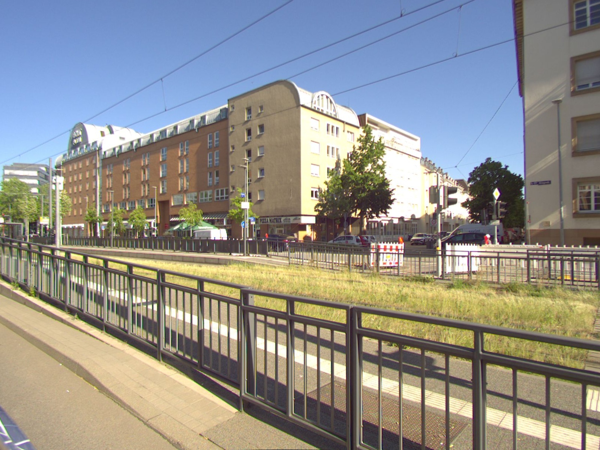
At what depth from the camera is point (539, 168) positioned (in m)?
21.2

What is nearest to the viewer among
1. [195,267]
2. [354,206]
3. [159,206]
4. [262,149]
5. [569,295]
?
[569,295]

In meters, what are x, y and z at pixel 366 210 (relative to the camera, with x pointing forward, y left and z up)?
(42.29, -7.44, 1.53)

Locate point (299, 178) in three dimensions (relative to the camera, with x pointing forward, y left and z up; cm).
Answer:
(4302, 15, 517)

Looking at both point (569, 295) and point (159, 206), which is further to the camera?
point (159, 206)

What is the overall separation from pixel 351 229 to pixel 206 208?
22306mm

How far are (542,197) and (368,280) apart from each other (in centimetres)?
1483

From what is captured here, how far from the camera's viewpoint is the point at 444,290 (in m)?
9.70

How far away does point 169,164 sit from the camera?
62.3 metres

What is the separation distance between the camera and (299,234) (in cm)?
4481

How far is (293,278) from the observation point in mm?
12230

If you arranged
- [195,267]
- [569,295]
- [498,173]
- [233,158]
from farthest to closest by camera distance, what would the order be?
[498,173] → [233,158] → [195,267] → [569,295]

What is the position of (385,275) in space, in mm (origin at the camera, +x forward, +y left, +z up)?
(13439, -3048, -1728)

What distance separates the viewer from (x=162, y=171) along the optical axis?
67.4 m

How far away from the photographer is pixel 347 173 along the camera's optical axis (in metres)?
42.6

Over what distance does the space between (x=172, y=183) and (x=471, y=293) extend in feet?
194

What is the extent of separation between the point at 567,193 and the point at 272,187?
3115 cm

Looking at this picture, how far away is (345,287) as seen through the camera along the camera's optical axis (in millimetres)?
10037

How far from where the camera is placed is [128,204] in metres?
72.8

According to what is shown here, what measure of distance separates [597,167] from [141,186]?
66.5 m

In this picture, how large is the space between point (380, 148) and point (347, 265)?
32674 mm

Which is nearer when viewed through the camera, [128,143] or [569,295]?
[569,295]

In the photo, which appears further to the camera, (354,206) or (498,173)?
(498,173)
